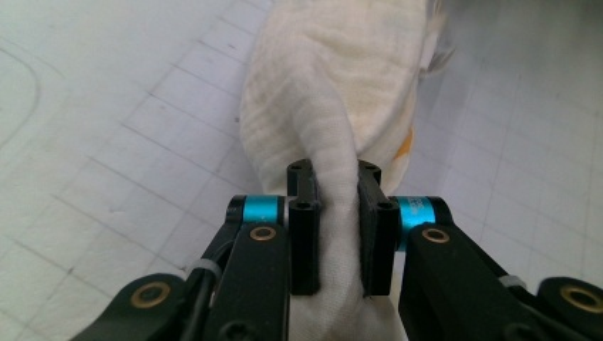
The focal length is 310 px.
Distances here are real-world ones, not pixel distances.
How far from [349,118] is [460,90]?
0.354ft

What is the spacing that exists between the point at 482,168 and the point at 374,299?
11.1 centimetres

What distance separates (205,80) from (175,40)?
3.0 cm

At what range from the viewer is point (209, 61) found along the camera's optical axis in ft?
0.524

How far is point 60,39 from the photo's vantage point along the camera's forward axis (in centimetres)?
15.2

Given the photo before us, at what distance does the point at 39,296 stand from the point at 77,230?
2.5 centimetres

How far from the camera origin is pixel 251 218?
8.2cm

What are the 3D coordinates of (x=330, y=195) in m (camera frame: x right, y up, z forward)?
(0.009, -0.007, 0.092)

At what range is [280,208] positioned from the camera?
8.3 cm

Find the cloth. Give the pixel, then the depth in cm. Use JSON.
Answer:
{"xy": [334, 85], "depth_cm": 10.6}

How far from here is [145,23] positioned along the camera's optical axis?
163mm

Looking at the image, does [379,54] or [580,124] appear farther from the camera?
[580,124]

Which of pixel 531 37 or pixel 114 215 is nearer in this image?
pixel 114 215

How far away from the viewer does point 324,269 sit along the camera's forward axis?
0.280 feet

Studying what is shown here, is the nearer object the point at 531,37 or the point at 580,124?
the point at 580,124

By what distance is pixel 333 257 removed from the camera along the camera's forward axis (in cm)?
8.6

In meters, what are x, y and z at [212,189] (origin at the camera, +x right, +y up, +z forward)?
(-0.039, -0.008, 0.134)

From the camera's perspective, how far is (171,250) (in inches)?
4.82
